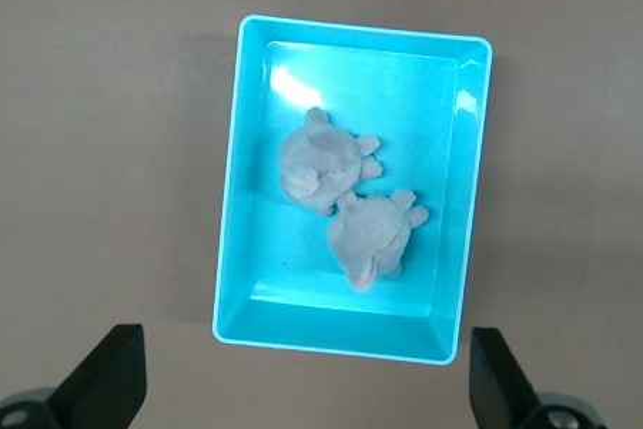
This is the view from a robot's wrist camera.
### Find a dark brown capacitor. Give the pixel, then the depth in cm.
I don't see the dark brown capacitor anywhere in the frame.

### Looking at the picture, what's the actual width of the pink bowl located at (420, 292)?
This image doesn't seem to have a pink bowl in it.

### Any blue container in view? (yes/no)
yes

